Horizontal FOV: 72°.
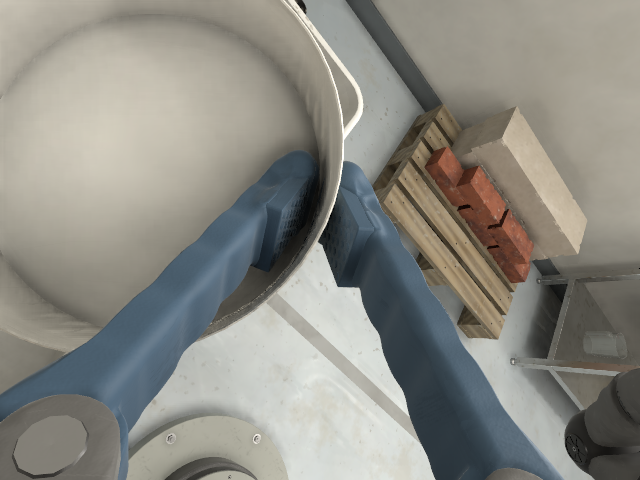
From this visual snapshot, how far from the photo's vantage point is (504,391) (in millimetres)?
2039

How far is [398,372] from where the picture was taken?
117mm

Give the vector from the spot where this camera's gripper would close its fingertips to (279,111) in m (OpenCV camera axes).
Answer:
(-0.015, -0.032, 0.002)

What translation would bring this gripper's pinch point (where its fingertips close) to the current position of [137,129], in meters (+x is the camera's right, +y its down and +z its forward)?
(-0.069, -0.023, -0.005)

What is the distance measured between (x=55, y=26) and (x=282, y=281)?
0.129 meters

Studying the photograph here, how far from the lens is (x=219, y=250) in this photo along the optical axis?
0.115m

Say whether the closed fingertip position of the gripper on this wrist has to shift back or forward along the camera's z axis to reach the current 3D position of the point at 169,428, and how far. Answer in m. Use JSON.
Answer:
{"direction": "forward", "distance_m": 0.935}

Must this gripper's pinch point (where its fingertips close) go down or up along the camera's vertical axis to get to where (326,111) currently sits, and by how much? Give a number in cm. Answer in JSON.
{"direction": "up", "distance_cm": 2.5}

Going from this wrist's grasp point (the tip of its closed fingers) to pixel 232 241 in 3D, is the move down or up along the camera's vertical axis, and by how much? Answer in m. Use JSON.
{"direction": "down", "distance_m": 0.020}

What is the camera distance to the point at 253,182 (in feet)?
0.569

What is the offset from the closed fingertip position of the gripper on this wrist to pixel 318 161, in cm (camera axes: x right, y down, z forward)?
(0.1, -1.2, 0.1)

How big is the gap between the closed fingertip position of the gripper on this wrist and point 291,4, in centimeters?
37.7

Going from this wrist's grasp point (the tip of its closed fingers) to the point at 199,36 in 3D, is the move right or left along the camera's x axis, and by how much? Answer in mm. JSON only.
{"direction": "left", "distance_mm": 47}

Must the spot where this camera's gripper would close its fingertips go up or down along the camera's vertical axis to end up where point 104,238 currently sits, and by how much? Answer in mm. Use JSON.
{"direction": "down", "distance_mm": 19}

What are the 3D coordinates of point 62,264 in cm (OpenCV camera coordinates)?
(-9.4, 0.9, 16.2)

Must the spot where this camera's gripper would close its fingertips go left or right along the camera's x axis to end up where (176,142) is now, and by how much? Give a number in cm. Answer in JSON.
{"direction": "left", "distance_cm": 5.4}

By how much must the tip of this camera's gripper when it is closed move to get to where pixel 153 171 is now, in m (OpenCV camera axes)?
(-0.062, -0.007, -0.006)

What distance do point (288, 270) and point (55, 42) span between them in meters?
0.128

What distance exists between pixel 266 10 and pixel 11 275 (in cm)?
12.8

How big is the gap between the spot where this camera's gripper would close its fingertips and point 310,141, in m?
0.021
